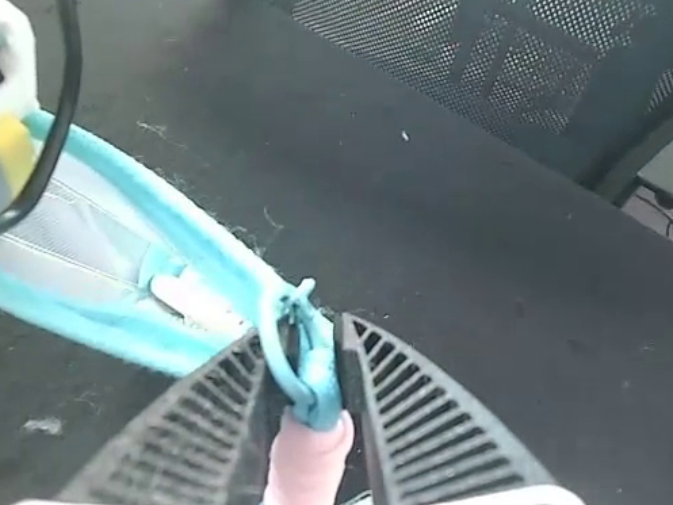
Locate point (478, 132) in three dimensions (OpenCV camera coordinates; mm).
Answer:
(103, -87, 438)

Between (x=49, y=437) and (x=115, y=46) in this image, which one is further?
(x=115, y=46)

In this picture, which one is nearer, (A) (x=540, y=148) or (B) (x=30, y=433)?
(B) (x=30, y=433)

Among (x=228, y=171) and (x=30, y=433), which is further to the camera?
(x=228, y=171)

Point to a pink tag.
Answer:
[309, 460]

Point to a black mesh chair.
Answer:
(538, 29)

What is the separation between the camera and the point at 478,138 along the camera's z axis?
1.425 ft

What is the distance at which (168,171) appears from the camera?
1.253 ft

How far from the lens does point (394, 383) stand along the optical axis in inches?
4.20

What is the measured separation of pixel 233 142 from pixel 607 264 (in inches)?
9.85

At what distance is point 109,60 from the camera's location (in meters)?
0.435

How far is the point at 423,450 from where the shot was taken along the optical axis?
0.092 meters

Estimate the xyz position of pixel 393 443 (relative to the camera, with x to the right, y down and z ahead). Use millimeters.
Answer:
(9, 29, 94)

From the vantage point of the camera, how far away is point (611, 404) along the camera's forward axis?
0.324 meters

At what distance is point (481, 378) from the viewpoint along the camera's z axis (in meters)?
0.324

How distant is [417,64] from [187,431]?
51.4cm

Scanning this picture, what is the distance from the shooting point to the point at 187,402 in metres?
0.101

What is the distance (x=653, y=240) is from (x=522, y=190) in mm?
89

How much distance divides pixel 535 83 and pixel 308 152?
217 millimetres
